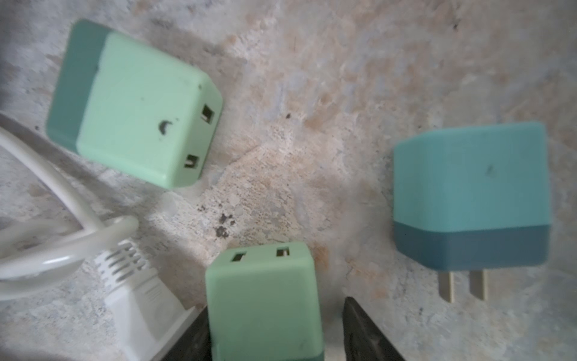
The alignment correction needed for the teal plug seen at (471, 193) in the tool frame is 6.4 cm right and 5.8 cm up.
Distance from the fingertips to the light green plug seen at (265, 300): 2.9 cm.
